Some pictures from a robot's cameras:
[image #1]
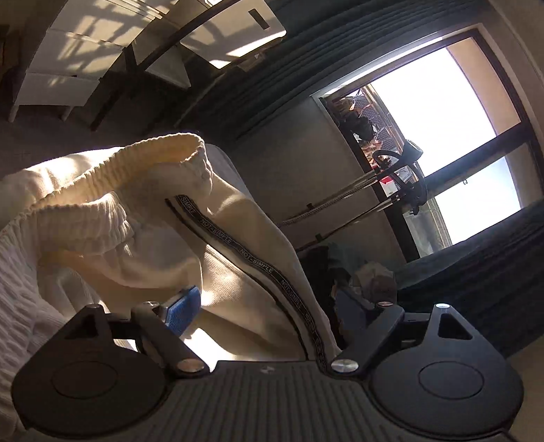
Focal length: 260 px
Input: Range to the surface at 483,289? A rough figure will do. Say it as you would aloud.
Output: four feet
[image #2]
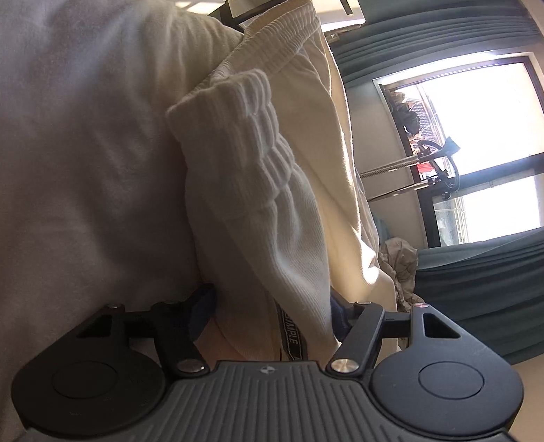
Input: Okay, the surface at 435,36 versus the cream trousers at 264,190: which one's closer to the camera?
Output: the cream trousers at 264,190
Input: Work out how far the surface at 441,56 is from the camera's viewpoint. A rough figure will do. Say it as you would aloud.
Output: four feet
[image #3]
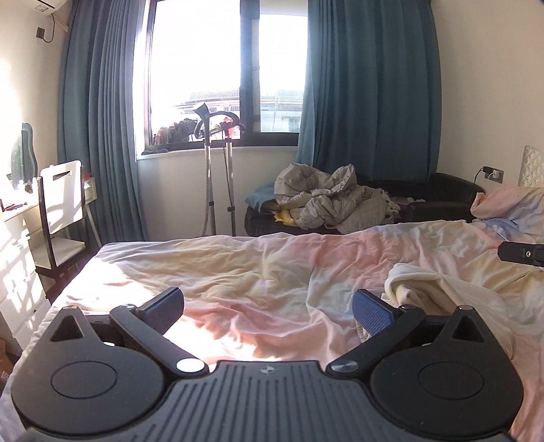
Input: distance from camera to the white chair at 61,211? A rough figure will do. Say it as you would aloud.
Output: three feet
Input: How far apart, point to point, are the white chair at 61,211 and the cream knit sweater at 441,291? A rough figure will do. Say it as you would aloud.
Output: five feet
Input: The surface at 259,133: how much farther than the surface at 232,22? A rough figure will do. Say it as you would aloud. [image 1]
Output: three feet
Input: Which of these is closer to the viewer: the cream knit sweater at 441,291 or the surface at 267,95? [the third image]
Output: the cream knit sweater at 441,291
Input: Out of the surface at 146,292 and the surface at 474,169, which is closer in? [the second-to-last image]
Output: the surface at 146,292
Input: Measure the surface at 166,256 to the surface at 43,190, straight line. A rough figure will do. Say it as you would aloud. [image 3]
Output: three feet
